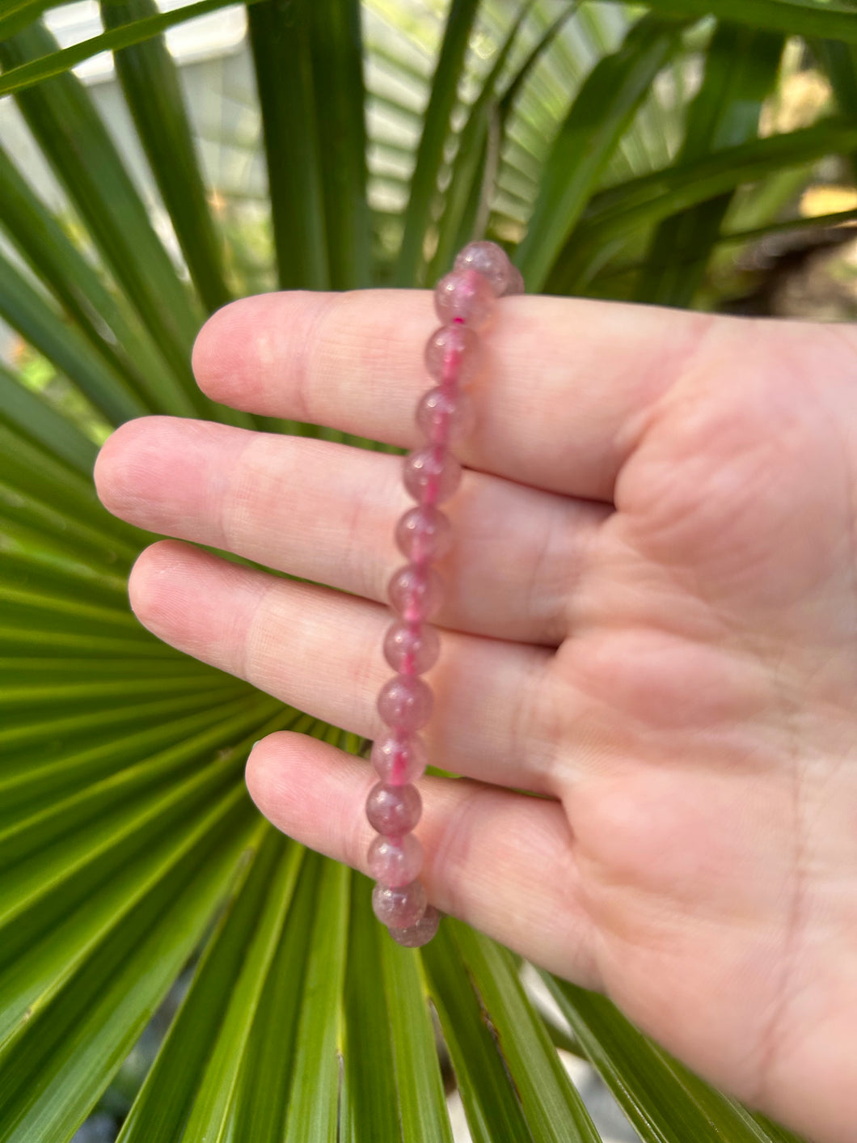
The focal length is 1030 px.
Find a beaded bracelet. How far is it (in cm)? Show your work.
Position in the image: (423, 586)
Edge pixels: (394, 940), (474, 243)
Span in pixels = sqrt((474 - 394)**2 + (940 - 243)**2) = 702 px
Real span ~ 9.3 cm
Distance = focal length * real span / span in pixels = 1030 * 9.3 / 702 = 13.6 cm
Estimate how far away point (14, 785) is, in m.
0.139
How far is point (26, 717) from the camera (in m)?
0.147
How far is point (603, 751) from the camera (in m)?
0.136
